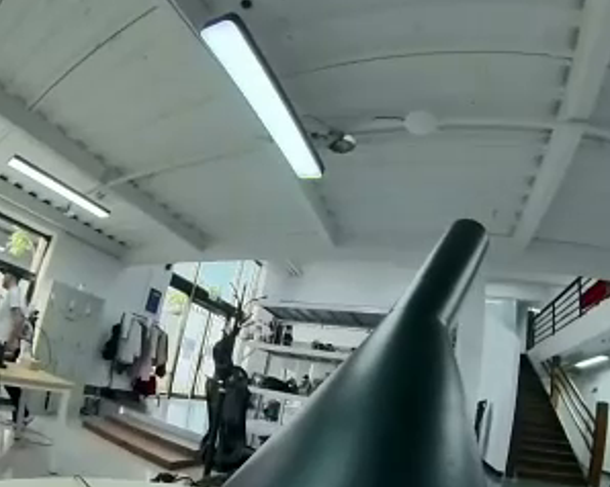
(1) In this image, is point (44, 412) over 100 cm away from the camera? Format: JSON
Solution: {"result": true}
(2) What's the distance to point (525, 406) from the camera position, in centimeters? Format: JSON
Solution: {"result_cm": 370.7}
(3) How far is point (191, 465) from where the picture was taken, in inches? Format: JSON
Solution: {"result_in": 84.3}
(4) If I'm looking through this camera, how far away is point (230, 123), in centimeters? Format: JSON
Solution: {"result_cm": 205.6}
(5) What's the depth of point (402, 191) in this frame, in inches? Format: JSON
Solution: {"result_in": 92.4}
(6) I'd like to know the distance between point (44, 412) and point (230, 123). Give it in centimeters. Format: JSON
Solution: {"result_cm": 357.6}
